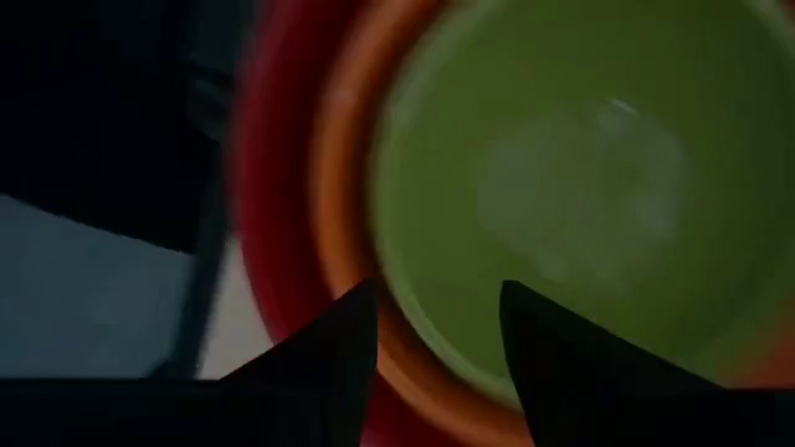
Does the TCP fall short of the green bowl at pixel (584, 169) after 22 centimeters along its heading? no
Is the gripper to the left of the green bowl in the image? yes
